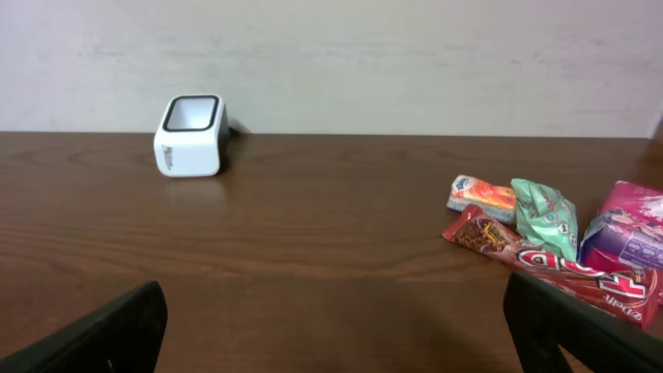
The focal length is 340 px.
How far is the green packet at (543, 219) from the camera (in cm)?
35.2
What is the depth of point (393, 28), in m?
0.527
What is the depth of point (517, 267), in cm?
31.9
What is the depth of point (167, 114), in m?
0.492
